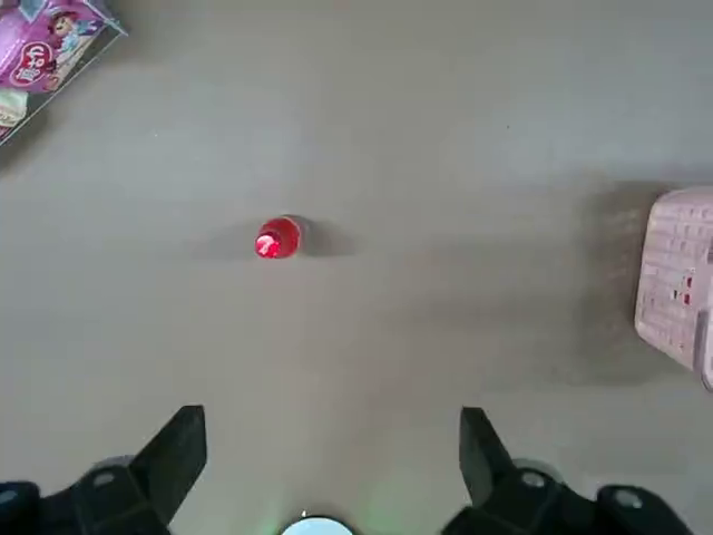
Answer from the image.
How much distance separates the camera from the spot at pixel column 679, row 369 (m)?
0.70
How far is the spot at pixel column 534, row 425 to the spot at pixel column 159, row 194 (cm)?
69
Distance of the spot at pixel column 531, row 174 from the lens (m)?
0.64
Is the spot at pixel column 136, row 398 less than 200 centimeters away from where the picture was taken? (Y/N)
Y.
